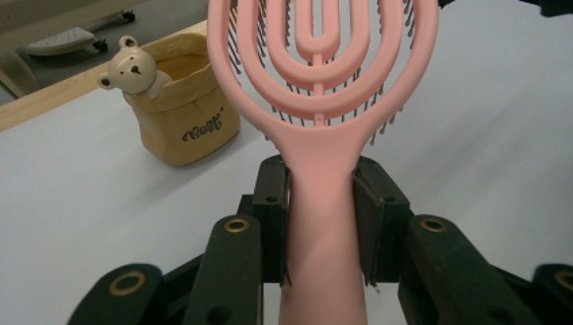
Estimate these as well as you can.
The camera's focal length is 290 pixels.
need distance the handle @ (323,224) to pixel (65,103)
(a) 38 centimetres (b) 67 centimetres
a

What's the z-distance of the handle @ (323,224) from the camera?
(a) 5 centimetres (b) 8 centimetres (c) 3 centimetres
b

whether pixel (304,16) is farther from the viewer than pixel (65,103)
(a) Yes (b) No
b

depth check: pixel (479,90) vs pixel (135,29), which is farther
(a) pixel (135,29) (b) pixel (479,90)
a

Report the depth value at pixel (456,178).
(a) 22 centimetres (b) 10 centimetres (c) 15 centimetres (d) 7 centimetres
a

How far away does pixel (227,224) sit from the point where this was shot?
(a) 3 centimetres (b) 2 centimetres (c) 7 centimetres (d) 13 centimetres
c

